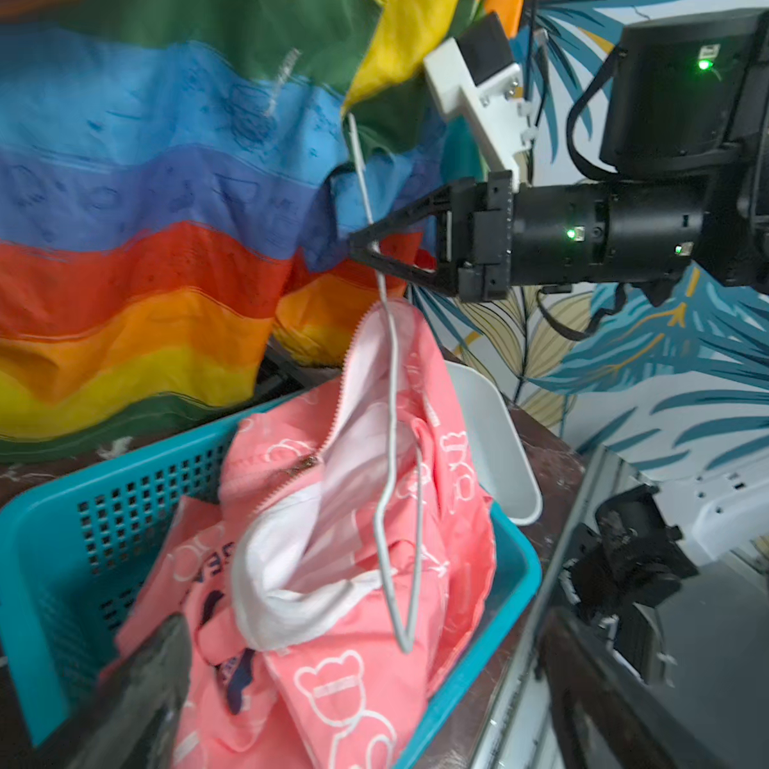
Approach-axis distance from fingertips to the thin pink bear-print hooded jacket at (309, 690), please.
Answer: Close to 5.6 cm.
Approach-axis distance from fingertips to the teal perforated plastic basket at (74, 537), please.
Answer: Close to 16.3 cm.
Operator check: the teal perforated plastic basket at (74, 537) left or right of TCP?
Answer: Left.
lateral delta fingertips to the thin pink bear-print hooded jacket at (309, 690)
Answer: 2.6 cm left or so.
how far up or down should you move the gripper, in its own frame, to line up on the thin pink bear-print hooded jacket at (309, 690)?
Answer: The gripper should go 12.1 cm down.
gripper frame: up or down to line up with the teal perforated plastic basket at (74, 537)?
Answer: Move the gripper down.
